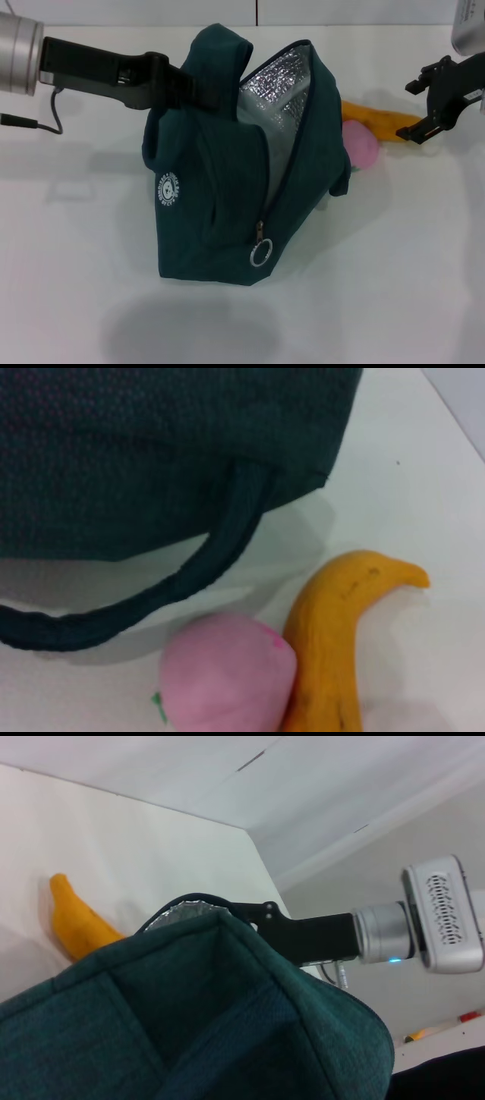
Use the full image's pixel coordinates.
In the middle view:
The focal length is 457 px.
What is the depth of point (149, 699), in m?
0.229
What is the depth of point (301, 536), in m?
0.300
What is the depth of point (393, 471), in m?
0.354
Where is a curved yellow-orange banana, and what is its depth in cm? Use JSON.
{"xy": [341, 642], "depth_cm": 23.2}
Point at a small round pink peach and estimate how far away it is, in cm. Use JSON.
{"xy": [228, 682], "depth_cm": 20.7}
